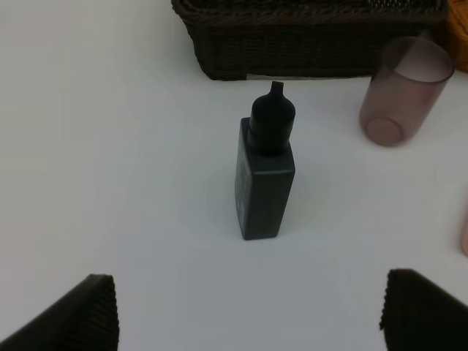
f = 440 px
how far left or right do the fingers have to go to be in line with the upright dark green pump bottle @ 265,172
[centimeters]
right: 2
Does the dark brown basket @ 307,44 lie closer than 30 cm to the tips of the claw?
No.
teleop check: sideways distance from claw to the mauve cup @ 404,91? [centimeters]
right: 16
